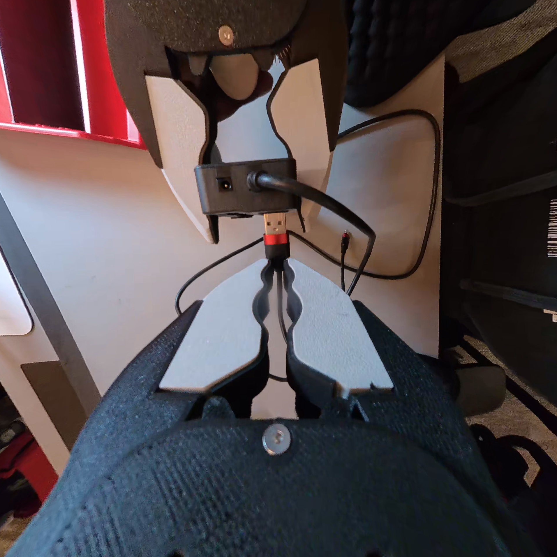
Who's farther from the camera here, the point at (329, 398) or the point at (105, 230)? Reply in plain English.
Of the point at (329, 398) and the point at (105, 230), the one sitting further away is the point at (105, 230).

What's the depth to the point at (238, 325) in mm? Reply in plain English.
Looking through the camera, the point at (238, 325) is about 83 millimetres away.

Length of the straight line joining the point at (74, 28) and the point at (411, 75) in mm? Reply in plain English.
From the point at (74, 28) to the point at (411, 75) it is 353 millimetres.

What depth does the camera see the point at (74, 28) at in mm? Reply in plain English.
The z-distance from the camera to the point at (74, 28) is 250 millimetres.

